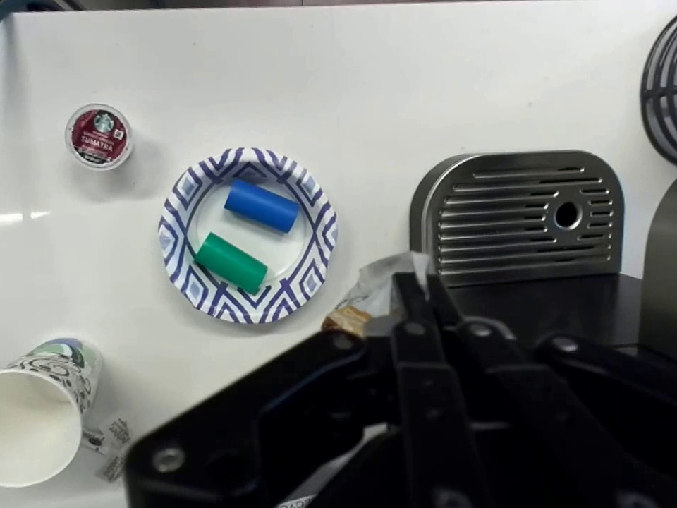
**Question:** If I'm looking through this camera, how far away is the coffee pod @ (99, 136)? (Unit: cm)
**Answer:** Looks like 39.4 cm.

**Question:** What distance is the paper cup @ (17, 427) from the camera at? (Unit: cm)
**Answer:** Roughly 40.3 cm.

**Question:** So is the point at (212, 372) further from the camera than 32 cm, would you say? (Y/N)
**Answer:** Y

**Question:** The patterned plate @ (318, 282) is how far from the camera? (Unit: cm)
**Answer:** It's about 45.6 cm away.

